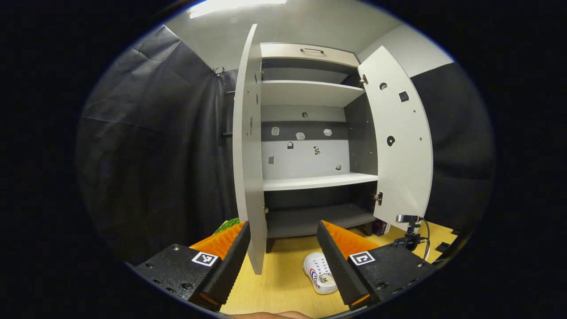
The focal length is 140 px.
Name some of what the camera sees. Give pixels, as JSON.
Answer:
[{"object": "white shelves", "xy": [316, 180]}]

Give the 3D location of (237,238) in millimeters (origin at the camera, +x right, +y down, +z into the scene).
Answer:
(-42, 81, 109)

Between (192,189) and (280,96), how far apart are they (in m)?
0.730

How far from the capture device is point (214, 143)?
896 mm

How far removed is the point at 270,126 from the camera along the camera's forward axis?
706mm

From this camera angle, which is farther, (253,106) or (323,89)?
(323,89)

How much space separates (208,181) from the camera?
2.671 feet

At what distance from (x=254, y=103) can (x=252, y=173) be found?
18.1 centimetres

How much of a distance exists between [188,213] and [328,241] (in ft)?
2.506

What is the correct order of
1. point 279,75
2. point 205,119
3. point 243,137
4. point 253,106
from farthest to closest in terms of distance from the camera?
point 205,119 > point 279,75 > point 253,106 > point 243,137

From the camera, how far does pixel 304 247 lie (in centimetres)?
47.2

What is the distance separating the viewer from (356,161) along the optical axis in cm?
66.8

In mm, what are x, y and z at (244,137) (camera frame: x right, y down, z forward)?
(-61, -42, 216)

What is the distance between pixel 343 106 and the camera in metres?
0.719

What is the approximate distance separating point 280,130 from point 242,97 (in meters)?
0.523

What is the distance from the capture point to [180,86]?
1.651 ft

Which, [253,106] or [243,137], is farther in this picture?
[253,106]

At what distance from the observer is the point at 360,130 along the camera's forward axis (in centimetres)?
59.3
